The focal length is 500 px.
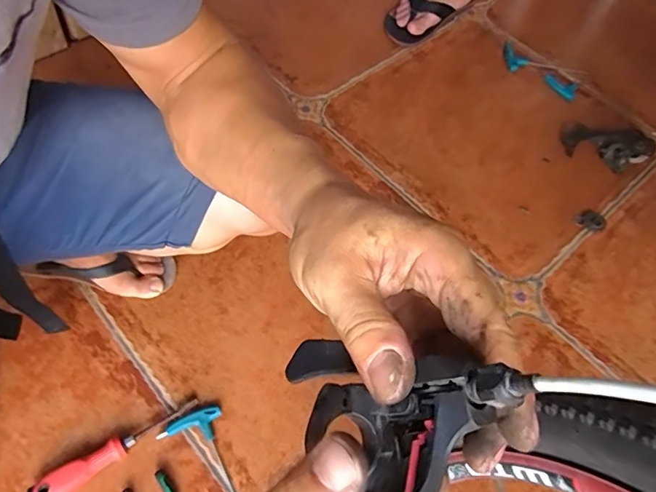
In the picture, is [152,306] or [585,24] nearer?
[152,306]

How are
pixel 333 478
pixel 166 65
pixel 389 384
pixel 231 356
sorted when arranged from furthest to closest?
pixel 231 356, pixel 166 65, pixel 389 384, pixel 333 478

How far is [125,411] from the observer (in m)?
0.627

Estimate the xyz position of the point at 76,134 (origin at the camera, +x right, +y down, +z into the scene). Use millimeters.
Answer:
(-215, -96, 417)

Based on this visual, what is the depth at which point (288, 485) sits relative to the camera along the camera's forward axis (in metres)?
0.166

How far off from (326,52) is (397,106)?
20.6cm

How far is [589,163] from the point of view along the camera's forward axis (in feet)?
3.039

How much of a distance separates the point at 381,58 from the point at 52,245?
2.434ft

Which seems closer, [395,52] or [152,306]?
[152,306]

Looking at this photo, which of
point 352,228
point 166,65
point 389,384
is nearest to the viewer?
point 389,384

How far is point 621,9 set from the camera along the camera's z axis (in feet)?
3.896

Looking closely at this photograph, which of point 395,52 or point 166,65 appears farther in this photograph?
point 395,52

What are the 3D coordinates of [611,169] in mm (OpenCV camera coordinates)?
(500, -135, 930)

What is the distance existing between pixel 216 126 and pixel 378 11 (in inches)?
34.05

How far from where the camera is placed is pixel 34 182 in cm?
43.4

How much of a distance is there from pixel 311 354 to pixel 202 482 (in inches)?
17.86

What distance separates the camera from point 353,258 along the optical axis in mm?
217

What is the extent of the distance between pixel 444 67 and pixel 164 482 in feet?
2.860

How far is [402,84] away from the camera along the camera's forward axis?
963 mm

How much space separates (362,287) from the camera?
0.210 metres

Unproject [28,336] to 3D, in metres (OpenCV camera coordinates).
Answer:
(-0.404, 0.122, 0.653)

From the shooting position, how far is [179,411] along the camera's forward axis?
633mm

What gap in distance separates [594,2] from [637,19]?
0.325 feet
